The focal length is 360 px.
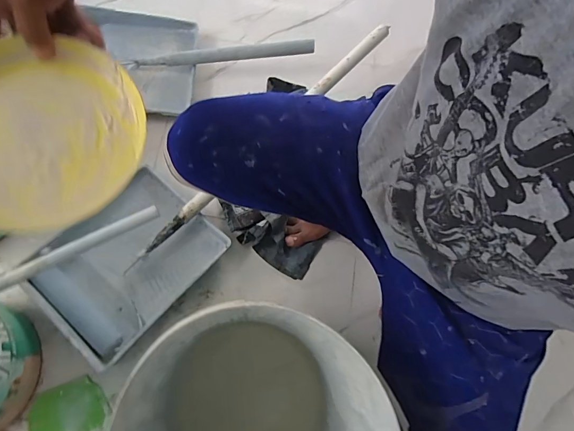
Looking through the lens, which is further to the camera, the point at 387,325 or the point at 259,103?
the point at 387,325

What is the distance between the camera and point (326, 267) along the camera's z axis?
0.800m

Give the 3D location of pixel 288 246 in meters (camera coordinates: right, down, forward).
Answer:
(-0.003, 0.068, 0.806)

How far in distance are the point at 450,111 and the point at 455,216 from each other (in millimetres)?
88

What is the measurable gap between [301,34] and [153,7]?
1.463ft

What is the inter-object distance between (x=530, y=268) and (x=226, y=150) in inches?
11.97

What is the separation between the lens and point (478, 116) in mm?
266

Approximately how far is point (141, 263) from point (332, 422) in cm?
46.6

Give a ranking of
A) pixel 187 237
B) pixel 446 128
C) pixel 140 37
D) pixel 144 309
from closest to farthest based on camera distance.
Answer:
pixel 446 128 < pixel 144 309 < pixel 187 237 < pixel 140 37

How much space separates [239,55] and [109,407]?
81.8 centimetres

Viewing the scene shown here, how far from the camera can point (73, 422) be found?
648mm

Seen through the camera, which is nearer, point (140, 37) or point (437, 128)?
point (437, 128)

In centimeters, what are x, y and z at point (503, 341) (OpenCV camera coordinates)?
(27.6, 16.4, 50.6)

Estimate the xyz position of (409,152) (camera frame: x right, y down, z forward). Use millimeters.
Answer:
(115, -62, 365)

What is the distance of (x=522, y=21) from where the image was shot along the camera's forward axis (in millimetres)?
218

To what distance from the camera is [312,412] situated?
616 mm

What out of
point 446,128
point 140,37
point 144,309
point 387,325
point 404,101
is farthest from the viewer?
point 140,37

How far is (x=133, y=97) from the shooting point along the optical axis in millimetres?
313

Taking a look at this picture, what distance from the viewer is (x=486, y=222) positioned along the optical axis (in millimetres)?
290

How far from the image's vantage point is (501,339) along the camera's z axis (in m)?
0.506

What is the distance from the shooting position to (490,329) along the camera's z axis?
0.507 m

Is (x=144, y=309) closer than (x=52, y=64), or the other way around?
(x=52, y=64)

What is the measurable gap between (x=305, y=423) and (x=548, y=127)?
572mm
